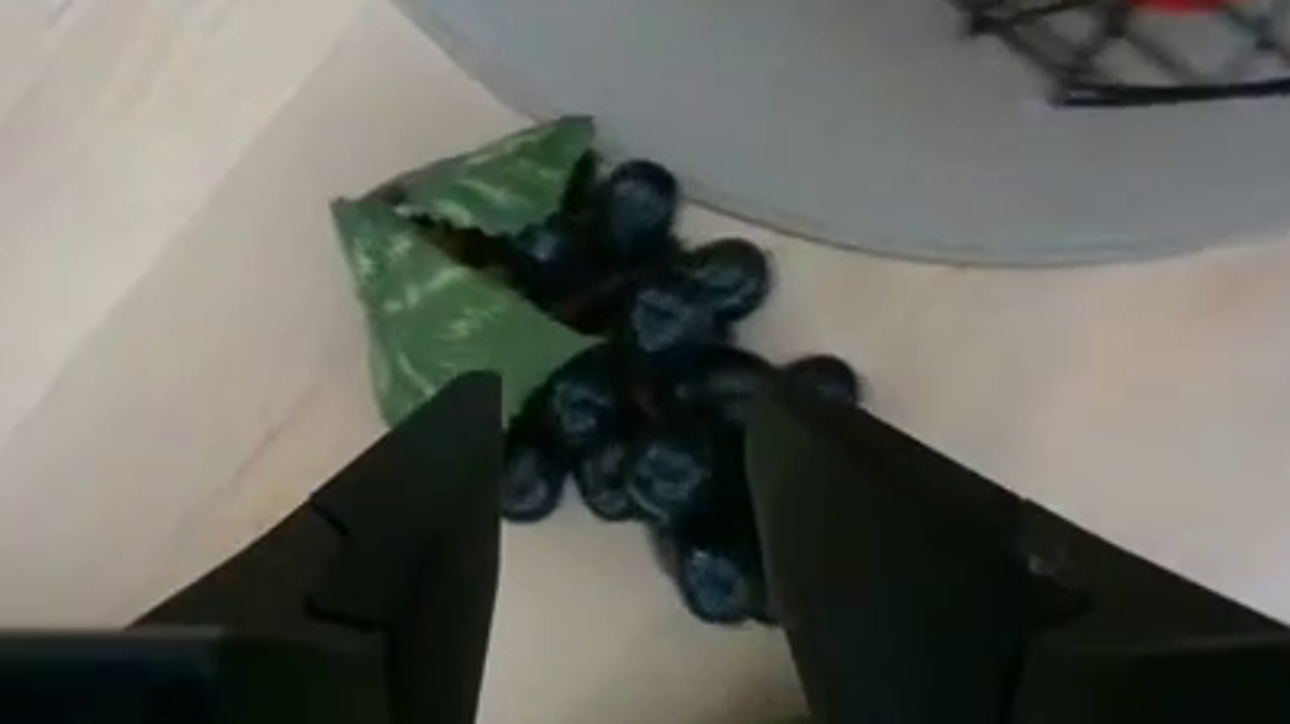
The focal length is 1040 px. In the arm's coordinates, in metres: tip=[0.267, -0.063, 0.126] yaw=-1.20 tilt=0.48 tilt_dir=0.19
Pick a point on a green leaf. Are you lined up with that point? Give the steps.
Green leaf: pixel (455, 326)
Going straight down, the gripper lands at: (527, 402)
Offset right in the picture: about -0.014 m
Offset up in the picture: about 0.014 m
Picture right, in the arm's axes = (cos(yaw), sin(yaw)) = (cos(-1.20), sin(-1.20)) = (0.362, -0.932)
Picture up, in the arm's axes = (-sin(yaw), cos(yaw)) = (0.932, 0.362)
Move = offset right * picture right + offset up * picture up = -0.014 * (0.362, -0.932) + 0.014 * (0.932, 0.362) = (0.008, 0.018) m
Target = tip + move = (0.267, -0.063) + (0.008, 0.018) = (0.275, -0.045) m
Length of the move = sqrt(0.008^2 + 0.018^2) = 0.01970 m
Lined up (within 0.02 m)? 0.01970 < 0.02, so yes
